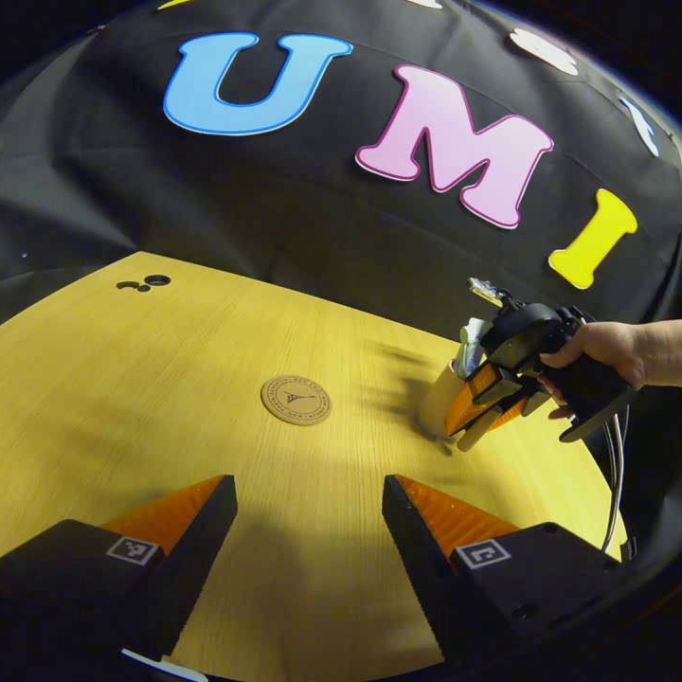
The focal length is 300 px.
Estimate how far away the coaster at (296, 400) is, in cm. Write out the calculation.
Actual size ~ 8.8 cm
Edges: (261, 400), (331, 400)
Apparent size = 331 - 261 = 70 px
Distance from the camera = focal length * actual size / apparent size = 300 * 8.8 / 70 = 37.7 cm
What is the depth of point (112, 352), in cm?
32.4
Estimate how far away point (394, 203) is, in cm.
49.2
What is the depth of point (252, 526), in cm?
20.7
